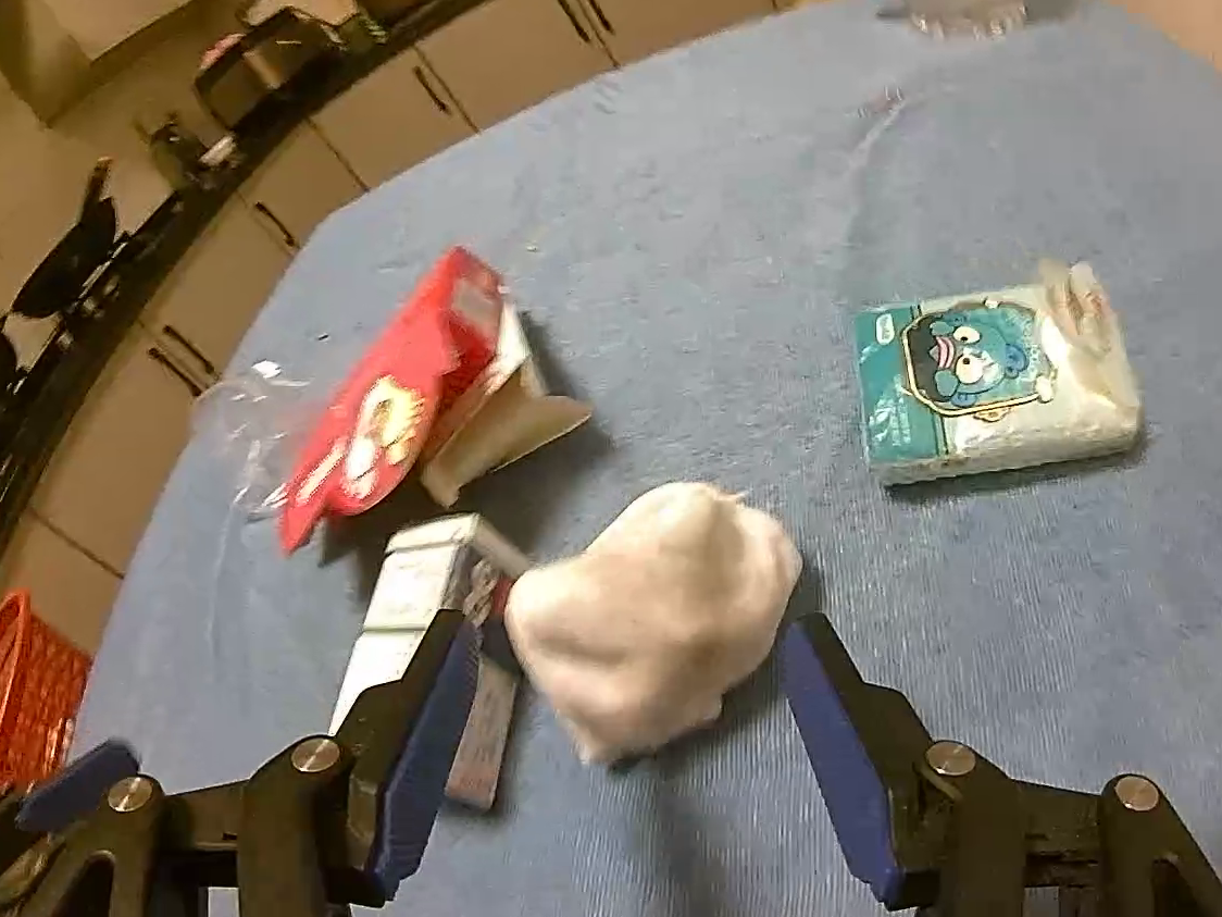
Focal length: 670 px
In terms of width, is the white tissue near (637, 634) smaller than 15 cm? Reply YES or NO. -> YES
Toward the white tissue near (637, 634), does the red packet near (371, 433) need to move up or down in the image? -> Down
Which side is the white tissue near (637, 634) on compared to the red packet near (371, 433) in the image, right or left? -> Right
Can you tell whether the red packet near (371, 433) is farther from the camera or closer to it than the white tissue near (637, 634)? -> Farther
